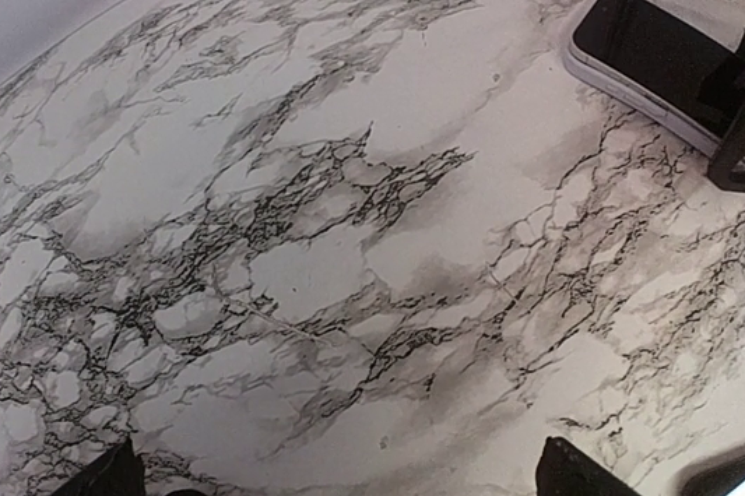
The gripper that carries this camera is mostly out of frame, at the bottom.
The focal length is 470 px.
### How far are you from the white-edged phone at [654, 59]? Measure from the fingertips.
~26 cm

